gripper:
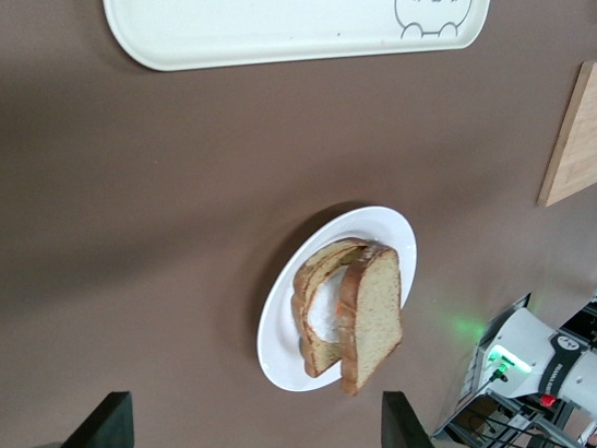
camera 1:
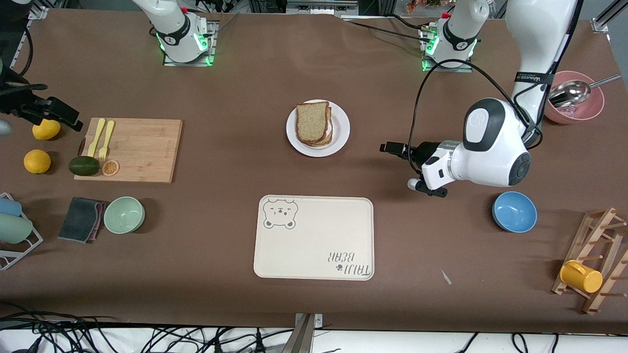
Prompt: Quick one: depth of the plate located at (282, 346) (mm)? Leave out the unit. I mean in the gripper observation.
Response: 439

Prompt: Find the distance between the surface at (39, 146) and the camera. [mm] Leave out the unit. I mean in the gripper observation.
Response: 246

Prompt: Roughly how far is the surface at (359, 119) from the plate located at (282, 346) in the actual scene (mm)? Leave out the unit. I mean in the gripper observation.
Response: 241

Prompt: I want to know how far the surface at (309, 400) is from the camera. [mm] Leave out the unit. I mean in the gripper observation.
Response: 542

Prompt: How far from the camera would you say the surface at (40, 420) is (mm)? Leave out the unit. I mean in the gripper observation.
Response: 311

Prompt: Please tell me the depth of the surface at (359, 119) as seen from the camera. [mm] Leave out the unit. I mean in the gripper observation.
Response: 404

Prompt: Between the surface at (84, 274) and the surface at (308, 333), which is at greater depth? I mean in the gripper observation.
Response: surface at (308, 333)

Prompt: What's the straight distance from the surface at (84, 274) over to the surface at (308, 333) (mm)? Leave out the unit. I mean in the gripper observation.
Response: 234

